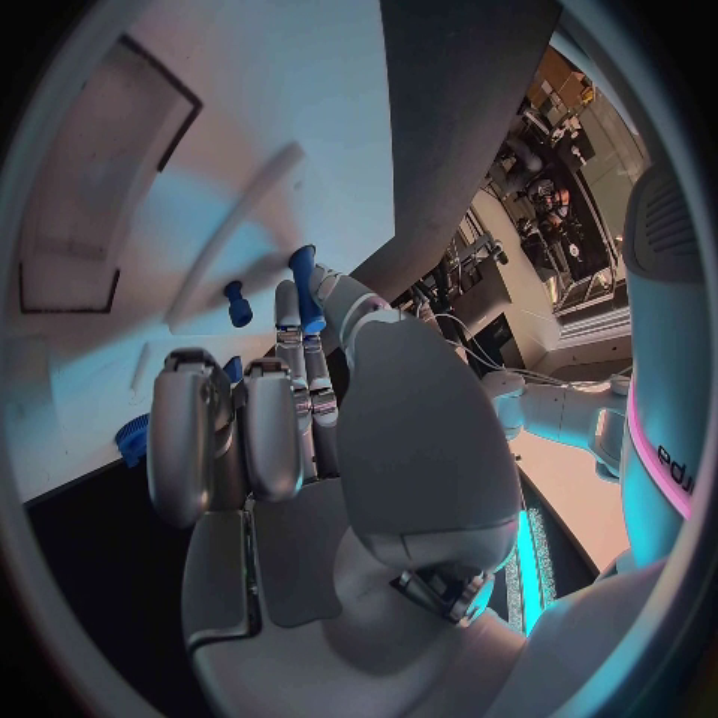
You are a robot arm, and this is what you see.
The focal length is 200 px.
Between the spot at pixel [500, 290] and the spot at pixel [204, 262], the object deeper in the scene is the spot at pixel [500, 290].
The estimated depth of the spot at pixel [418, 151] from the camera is 11.2cm.
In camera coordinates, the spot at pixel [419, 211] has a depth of 20.0cm.
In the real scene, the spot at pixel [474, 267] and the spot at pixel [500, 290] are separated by 24.0cm, point to point.
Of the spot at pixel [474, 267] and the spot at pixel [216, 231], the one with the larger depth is the spot at pixel [474, 267].
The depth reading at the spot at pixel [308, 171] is 7.9cm.
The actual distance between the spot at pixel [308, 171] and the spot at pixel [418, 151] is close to 8.9cm.
